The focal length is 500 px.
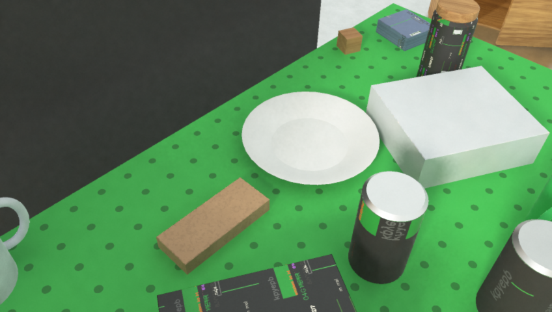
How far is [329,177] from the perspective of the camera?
65.5 cm

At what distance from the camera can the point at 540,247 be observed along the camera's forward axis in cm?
45.5

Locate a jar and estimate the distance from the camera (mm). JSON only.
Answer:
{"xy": [448, 36], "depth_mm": 736}

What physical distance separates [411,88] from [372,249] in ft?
0.985

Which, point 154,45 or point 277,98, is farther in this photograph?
point 154,45

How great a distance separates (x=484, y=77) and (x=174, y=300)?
0.565 metres

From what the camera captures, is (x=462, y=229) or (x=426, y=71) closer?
(x=462, y=229)

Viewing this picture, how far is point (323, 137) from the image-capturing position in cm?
72.8

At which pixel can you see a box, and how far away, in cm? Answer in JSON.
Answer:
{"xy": [454, 126], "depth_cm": 66.7}

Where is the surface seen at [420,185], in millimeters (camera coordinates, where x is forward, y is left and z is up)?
(505, -146, -30)

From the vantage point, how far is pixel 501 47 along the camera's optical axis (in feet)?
6.768

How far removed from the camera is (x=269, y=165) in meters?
0.668

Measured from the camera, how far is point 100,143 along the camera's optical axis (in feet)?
2.956

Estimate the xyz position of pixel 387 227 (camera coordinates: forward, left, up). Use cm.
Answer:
(48.6, -10.9, -6.9)

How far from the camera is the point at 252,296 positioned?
438 millimetres

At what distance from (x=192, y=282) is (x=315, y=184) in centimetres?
19.5

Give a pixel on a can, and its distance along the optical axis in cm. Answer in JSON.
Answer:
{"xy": [386, 226], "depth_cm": 48.6}

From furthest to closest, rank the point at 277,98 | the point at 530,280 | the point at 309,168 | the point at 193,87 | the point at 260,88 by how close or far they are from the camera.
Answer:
the point at 193,87 → the point at 260,88 → the point at 277,98 → the point at 309,168 → the point at 530,280

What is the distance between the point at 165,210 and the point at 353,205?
0.241 meters

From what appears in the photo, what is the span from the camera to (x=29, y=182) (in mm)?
830
